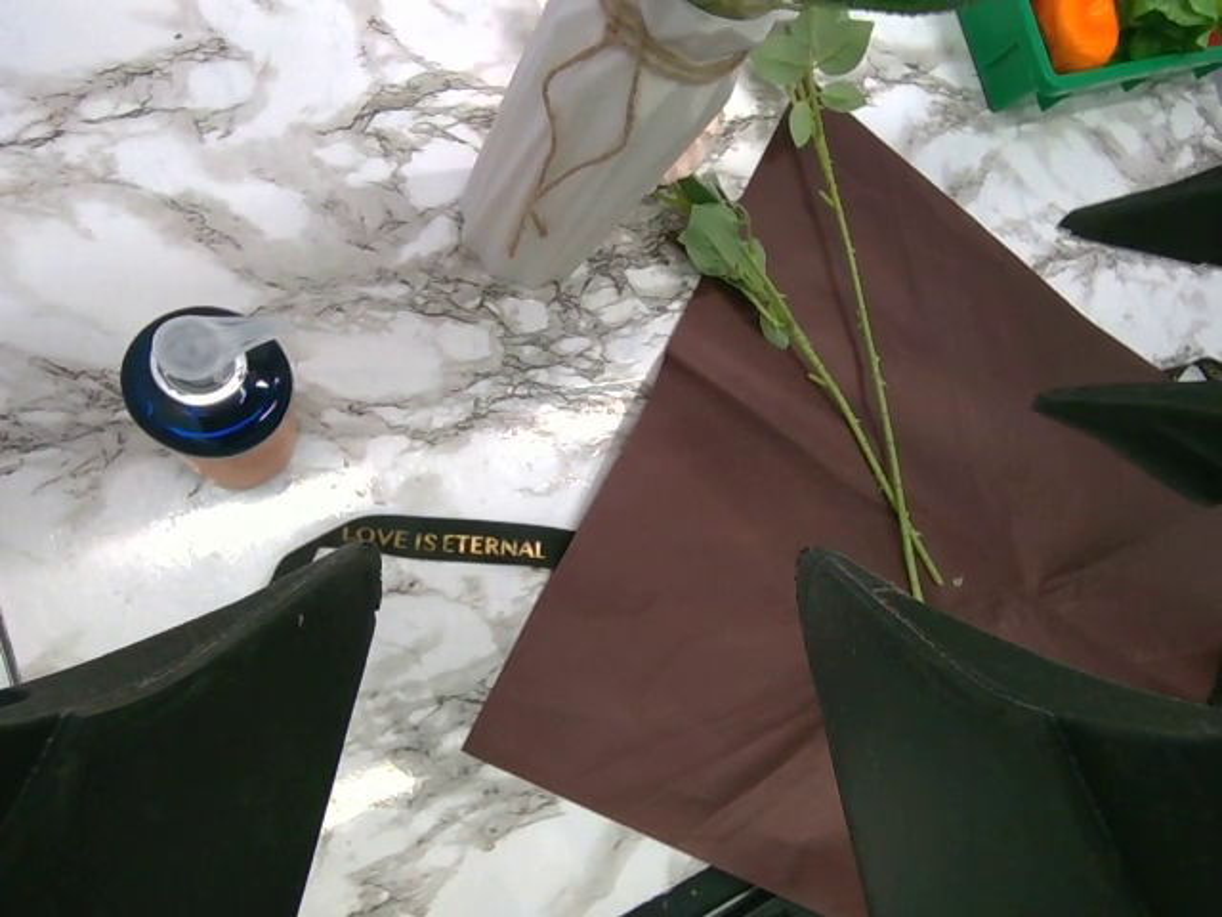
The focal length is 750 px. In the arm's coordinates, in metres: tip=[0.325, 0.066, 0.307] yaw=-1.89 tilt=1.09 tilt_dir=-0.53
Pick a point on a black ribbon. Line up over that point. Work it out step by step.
Black ribbon: pixel (401, 535)
Going straight down, the gripper lands at: (409, 586)
Error right in the image ≈ -0.006 m
Error up in the image ≈ 0.027 m
Image right, in the arm's axes = (cos(yaw), sin(yaw)) = (cos(-1.89), sin(-1.89)) = (-0.314, -0.949)
Image up, in the arm's axes = (-sin(yaw), cos(yaw)) = (0.949, -0.314)
Move = error right × image right + error up × image up = -0.006 × (-0.314, -0.949) + 0.027 × (0.949, -0.314) = (0.028, -0.003) m
New position = tip + move = (0.325, 0.066) + (0.028, -0.003) = (0.353, 0.063) m
Length of the move = √(0.028² + (-0.003)²) = 0.028 m
Lined up before moving (within 0.02 m)? 0.028 ≥ 0.02, so no
